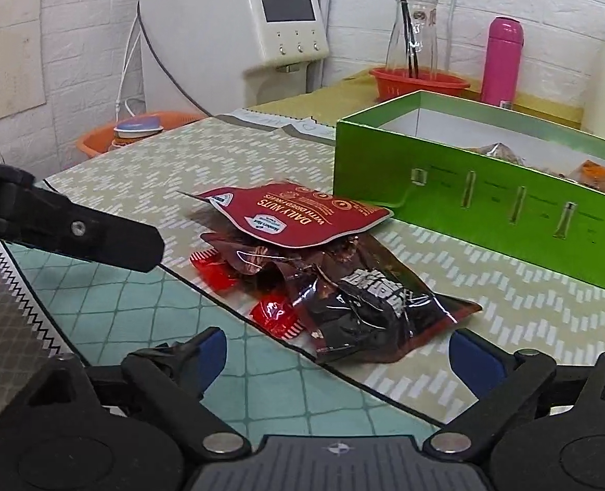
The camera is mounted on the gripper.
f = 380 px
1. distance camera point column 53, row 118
about 83 centimeters
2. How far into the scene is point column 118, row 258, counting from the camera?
about 13 centimeters
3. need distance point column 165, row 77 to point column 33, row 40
about 39 centimeters
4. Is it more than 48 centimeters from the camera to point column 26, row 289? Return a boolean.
false
